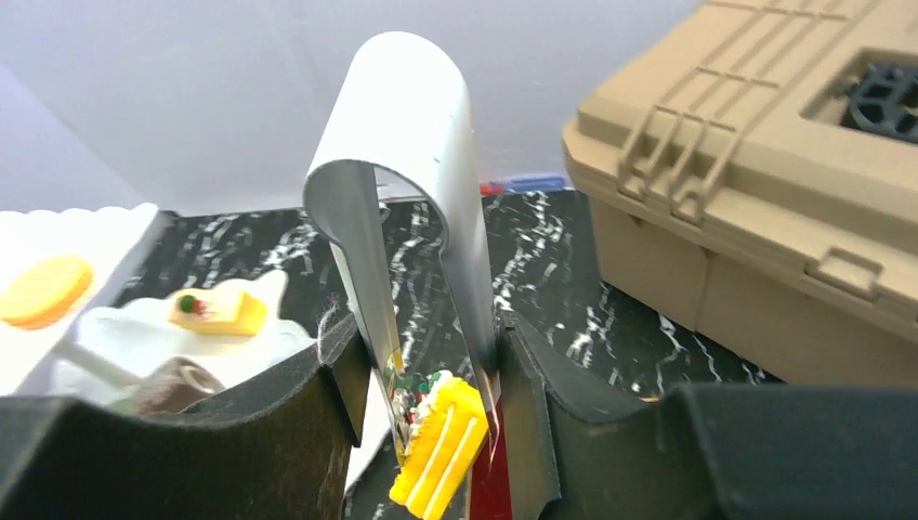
Query: Jaw opening for the yellow cake slice located at (221, 311)? A rough figure will do. Write numbers in words.
Result: four centimetres
Query: Depth to the yellow cake slice located at (221, 311), please. A rough figure will do. Write numbers in words.
Result: thirty-five centimetres
